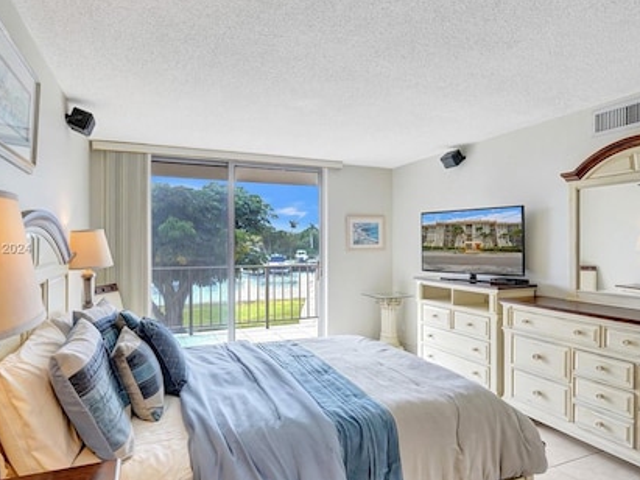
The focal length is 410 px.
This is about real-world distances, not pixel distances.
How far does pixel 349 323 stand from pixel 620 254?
305 cm

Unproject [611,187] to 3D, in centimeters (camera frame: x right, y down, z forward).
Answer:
(212, -38, 293)

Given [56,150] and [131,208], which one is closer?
[56,150]

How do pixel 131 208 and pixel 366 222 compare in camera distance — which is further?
pixel 366 222

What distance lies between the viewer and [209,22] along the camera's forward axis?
1.94m

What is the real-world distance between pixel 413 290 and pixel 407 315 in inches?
13.2

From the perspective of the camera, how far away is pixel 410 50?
7.15 feet

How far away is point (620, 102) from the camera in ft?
9.30

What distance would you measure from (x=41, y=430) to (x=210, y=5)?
174cm

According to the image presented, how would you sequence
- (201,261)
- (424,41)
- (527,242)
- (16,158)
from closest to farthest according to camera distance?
(16,158) < (424,41) < (527,242) < (201,261)

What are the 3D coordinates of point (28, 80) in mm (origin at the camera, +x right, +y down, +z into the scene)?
(-1308, -716, 1897)

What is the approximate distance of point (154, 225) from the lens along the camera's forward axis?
176 inches

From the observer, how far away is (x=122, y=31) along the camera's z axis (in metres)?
2.02

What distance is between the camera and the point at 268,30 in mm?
2003

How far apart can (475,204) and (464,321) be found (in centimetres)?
122

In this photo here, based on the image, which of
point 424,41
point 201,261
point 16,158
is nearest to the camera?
point 16,158

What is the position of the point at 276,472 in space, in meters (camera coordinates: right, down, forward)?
(-0.16, 0.86, 1.50)

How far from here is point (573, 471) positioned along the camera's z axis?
248cm

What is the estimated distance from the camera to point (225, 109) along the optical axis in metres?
3.15

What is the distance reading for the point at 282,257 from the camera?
508 cm

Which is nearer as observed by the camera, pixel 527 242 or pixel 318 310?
pixel 527 242

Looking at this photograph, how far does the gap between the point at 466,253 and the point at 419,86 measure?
6.03 ft

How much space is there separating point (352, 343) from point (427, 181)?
2.63 metres
